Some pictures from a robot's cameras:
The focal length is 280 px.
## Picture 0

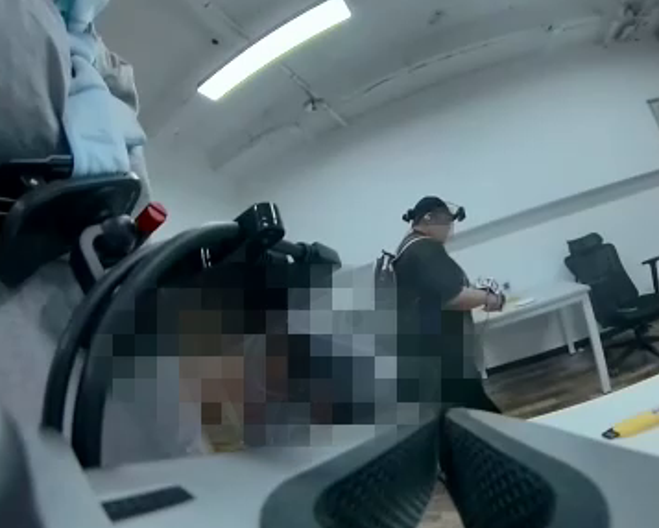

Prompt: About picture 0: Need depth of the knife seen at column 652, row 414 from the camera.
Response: ~0.17 m

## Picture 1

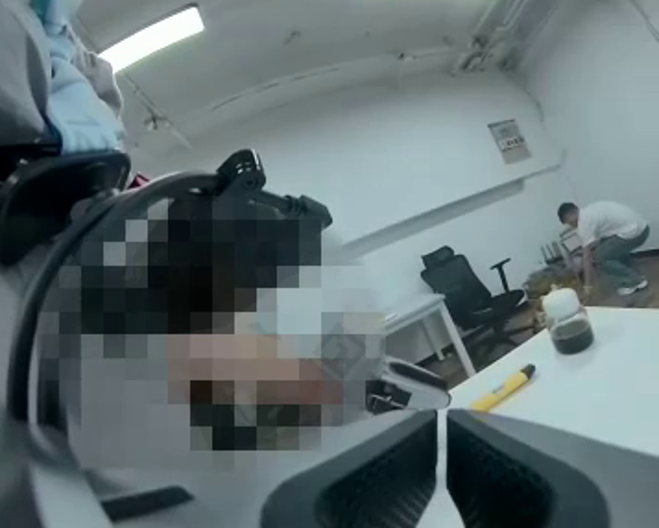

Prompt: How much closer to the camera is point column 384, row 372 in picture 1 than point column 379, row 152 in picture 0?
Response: 2.35 m

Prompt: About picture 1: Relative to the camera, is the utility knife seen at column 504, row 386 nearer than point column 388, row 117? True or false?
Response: True

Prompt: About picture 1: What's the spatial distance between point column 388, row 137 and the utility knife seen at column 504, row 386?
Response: ~2.76 m

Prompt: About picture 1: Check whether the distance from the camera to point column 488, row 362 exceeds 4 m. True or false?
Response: False

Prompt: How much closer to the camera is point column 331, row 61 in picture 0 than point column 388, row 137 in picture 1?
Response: 0.37 m

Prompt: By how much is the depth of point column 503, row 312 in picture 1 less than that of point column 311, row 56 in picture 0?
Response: 0.49 m

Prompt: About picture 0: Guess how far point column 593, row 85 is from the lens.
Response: ~1.60 m

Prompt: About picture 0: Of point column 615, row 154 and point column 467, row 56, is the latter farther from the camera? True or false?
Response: True

